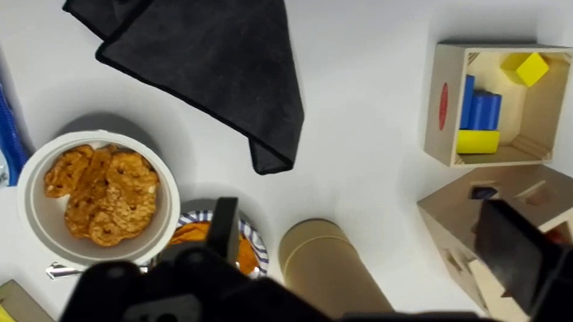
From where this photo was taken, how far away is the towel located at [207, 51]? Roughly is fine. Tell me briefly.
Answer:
0.45 meters or so.
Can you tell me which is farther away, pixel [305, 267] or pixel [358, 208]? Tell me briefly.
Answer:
Pixel [358, 208] lies farther out.
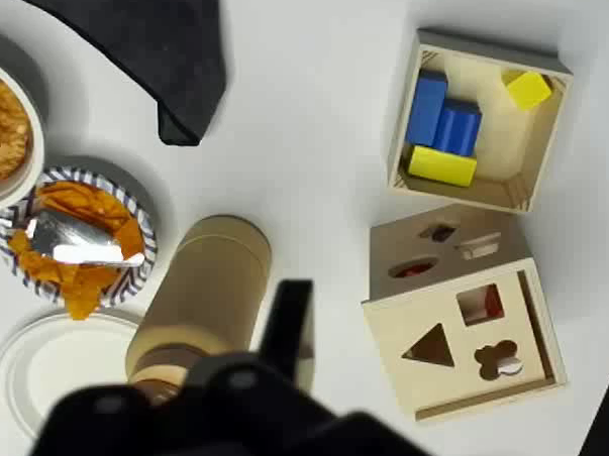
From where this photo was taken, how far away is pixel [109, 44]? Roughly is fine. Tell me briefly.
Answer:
0.65 meters or so.
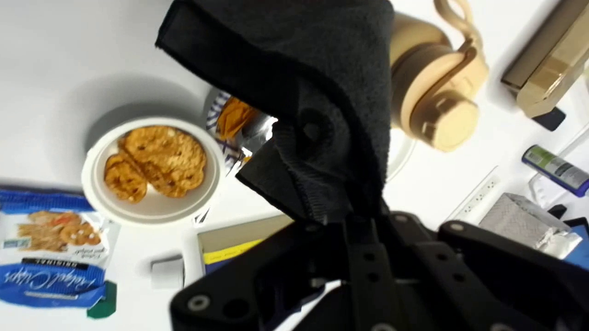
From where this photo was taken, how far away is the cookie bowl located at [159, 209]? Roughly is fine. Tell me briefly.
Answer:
0.44 meters or so.
